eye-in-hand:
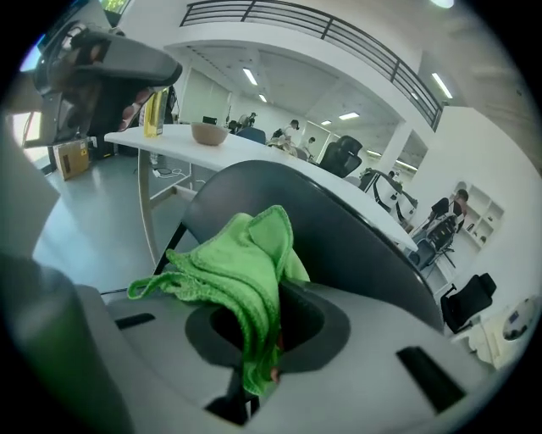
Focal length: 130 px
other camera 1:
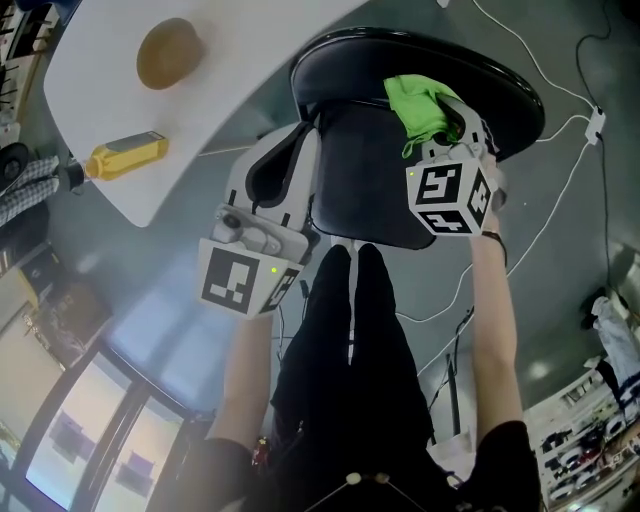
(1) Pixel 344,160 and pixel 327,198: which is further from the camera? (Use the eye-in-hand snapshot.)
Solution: pixel 344,160
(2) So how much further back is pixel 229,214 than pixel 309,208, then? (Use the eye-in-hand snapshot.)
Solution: about 47mm
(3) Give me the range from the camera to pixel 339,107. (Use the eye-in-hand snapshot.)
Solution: about 2756mm
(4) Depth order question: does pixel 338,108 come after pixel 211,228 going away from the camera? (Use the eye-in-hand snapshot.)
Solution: yes
